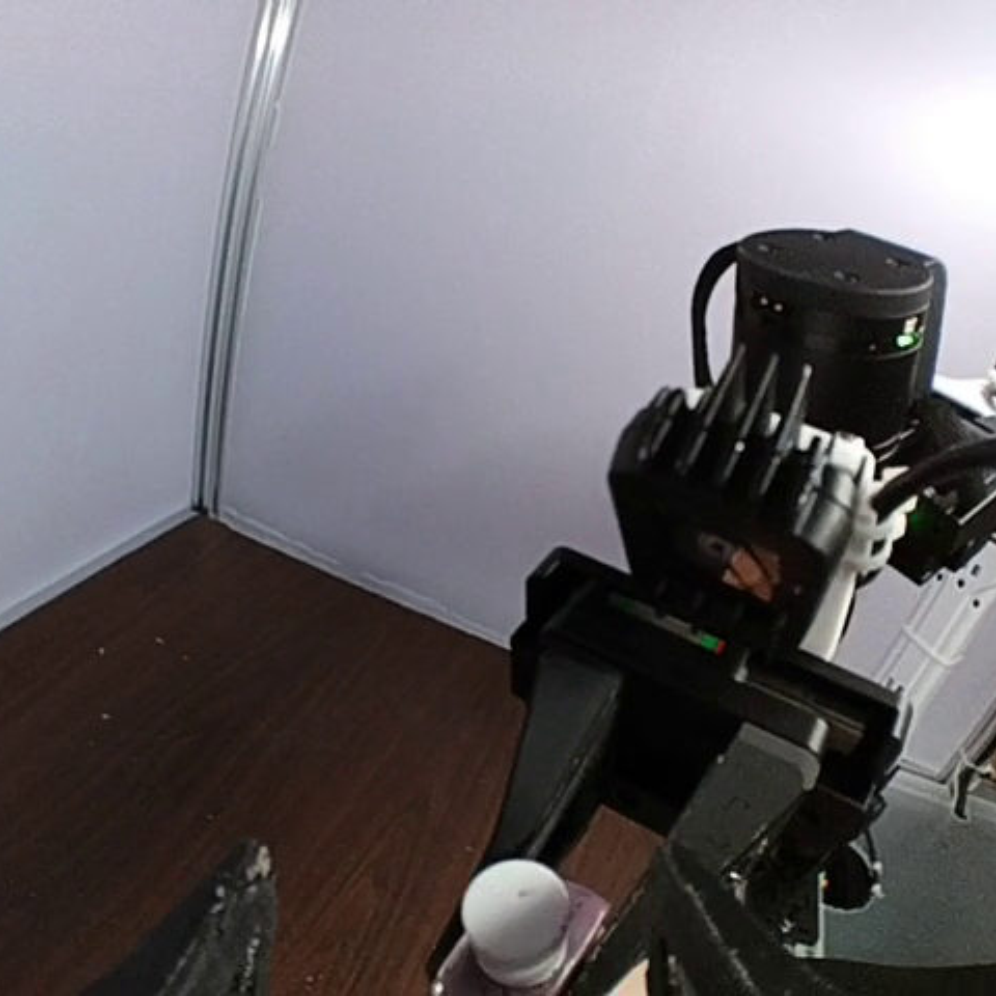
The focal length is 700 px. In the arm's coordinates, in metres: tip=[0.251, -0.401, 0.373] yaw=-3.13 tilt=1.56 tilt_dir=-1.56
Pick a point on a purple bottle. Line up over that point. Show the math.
Purple bottle: at (530, 922)
Where the gripper would land: (461, 883)
Gap right in the picture ≈ 0.010 m
Gap up in the picture ≈ -0.006 m
Picture right, in the arm's axes = (cos(yaw), sin(yaw)) = (cos(-3.13), sin(-3.13)) = (-1.000, -0.012)
Picture up, in the arm's axes = (-sin(yaw), cos(yaw)) = (0.012, -1.000)
Move = gap right · picture right + gap up · picture up = 0.010 · (-1.000, -0.012) + (-0.006) · (0.012, -1.000) = (-0.010, 0.006) m
New position = tip + move = (0.251, -0.401) + (-0.010, 0.006) = (0.241, -0.395) m
Length of the move = √((-0.010)² + 0.006²) = 0.012 m
Already lined up (within 0.02 m)? 0.012 < 0.02, so yes
